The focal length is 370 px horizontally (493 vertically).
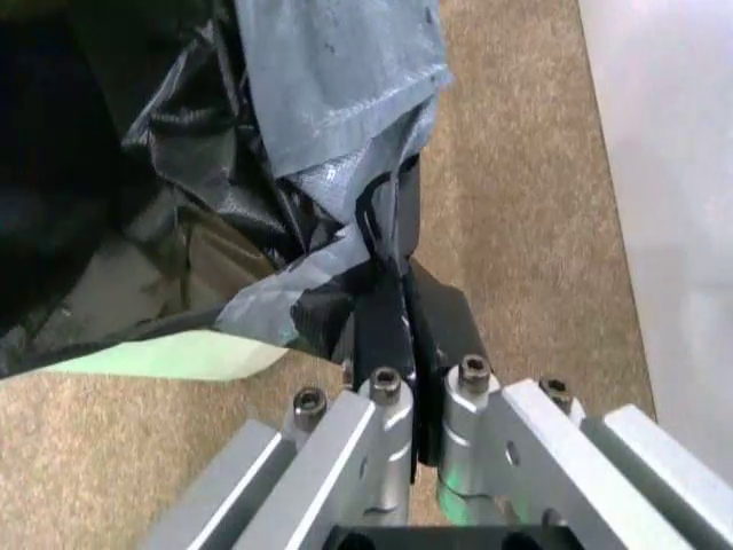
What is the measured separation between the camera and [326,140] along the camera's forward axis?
0.112 m

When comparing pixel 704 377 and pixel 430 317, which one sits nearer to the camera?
pixel 430 317

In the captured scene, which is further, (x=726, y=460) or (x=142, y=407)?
(x=142, y=407)

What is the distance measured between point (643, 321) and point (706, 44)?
0.551 feet

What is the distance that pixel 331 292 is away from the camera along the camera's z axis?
0.405 feet

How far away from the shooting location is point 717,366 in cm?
25.4

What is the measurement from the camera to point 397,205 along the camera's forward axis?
120 mm

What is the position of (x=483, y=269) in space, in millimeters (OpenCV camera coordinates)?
(123, -7, 375)

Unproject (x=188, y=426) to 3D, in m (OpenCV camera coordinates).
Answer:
(-0.163, 0.104, 0.346)

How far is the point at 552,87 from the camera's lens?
40.4 cm

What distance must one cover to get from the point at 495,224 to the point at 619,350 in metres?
0.146

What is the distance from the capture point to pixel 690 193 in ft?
0.900

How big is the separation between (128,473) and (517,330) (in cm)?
38.2

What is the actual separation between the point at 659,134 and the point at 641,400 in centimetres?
17.7

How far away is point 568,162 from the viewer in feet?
1.280

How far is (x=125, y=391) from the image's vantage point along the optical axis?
13.93 inches

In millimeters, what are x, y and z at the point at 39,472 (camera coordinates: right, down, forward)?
(-304, 137, 347)

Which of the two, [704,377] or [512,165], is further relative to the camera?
[512,165]

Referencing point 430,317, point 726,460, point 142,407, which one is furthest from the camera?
point 142,407

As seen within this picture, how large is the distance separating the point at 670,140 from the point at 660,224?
0.050m

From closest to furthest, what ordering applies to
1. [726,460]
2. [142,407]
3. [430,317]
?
[430,317]
[726,460]
[142,407]

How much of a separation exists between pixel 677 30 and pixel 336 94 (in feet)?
1.049

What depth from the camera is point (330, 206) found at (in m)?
0.120
